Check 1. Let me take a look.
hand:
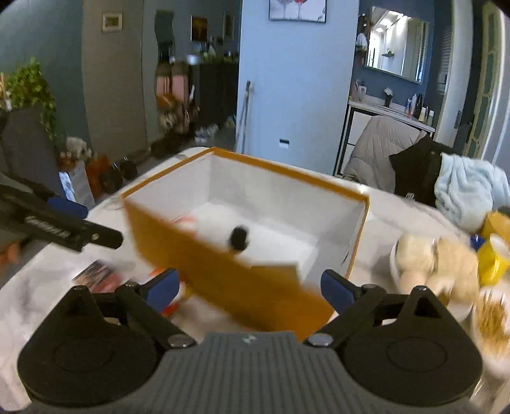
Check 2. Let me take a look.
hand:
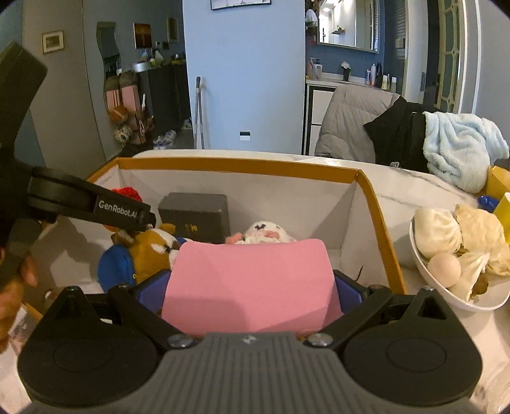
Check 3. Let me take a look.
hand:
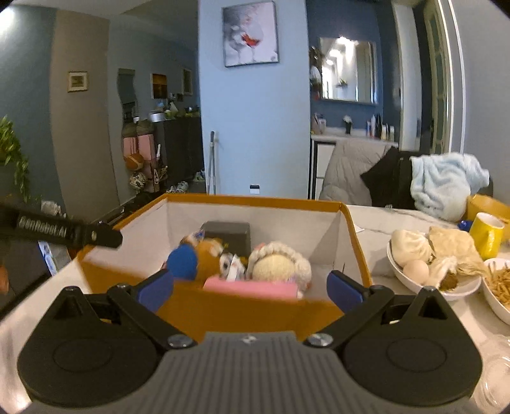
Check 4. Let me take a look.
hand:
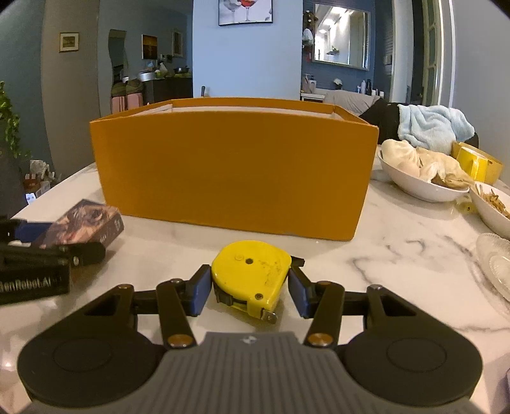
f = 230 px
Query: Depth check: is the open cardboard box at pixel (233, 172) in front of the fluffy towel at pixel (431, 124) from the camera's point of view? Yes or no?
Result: Yes
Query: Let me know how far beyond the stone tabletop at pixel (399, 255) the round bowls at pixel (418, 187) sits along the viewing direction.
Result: About 8.0 centimetres
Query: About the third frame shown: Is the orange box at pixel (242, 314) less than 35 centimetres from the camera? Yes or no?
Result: Yes
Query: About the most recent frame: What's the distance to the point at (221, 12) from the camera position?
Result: About 142.1 centimetres
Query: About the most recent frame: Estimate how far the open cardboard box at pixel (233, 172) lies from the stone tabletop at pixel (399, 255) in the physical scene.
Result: About 18.8 centimetres
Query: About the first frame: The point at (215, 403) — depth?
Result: About 3.6 centimetres
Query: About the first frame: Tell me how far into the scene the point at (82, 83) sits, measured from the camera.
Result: About 189.9 centimetres
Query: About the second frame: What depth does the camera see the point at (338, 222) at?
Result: About 26.4 centimetres
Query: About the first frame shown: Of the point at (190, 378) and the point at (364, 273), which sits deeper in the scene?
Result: The point at (364, 273)
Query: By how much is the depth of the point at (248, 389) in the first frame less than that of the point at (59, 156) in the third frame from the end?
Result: 162.3 centimetres
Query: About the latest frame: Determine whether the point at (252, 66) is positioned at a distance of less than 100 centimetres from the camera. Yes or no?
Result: No
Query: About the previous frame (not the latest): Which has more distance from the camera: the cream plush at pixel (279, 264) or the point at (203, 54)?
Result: The point at (203, 54)
